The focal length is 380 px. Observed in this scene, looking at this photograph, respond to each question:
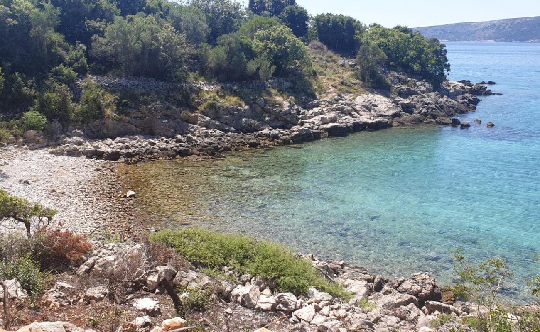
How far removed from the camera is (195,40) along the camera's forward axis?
57.2m

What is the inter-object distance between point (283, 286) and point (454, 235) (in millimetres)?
13579

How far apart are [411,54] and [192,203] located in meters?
64.5

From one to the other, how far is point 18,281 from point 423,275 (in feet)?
53.6

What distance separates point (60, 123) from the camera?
3662cm

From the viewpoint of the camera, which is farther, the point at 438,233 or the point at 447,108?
the point at 447,108

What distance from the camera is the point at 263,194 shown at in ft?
93.9

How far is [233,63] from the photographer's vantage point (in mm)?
50812

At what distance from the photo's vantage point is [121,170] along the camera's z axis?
32000 millimetres

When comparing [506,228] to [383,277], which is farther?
[506,228]

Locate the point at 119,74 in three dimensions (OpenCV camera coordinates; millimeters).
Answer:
(-17891, -10932, 44844)

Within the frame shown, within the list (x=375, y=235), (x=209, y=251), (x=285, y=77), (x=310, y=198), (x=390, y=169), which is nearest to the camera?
(x=209, y=251)

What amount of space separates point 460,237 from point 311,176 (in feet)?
44.4

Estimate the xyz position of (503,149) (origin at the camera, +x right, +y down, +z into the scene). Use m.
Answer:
(26.25, -1.85, 42.47)

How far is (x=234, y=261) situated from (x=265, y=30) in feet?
169

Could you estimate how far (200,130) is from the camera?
42031 mm

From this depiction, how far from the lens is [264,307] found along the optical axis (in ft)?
41.0

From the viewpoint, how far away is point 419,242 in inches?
862

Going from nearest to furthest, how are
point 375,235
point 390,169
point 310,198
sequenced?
1. point 375,235
2. point 310,198
3. point 390,169

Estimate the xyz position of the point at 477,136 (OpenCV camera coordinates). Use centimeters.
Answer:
(2682, -379, 4888)

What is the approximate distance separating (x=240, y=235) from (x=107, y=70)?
114ft

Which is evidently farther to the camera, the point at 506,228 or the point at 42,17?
the point at 42,17

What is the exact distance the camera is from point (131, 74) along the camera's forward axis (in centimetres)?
4534
